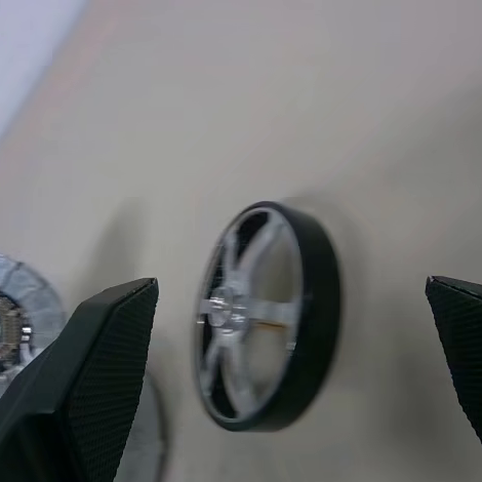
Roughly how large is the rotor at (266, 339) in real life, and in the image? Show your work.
True span ≈ 7.9 cm
Edges: (262, 430), (274, 202)
Apparent span = √((274 - 262)² + (430 - 202)²) = 228 px
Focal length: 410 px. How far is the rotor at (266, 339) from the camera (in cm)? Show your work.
Distance = focal length · true span / apparent span = 410 · 7.9 / 228 = 14.2 cm
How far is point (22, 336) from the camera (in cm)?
22.3
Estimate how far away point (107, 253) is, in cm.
29.1
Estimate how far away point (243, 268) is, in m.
0.16
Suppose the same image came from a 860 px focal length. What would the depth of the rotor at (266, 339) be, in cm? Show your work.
Distance = focal length · true span / apparent span = 860 · 7.9 / 228 = 29.8 cm
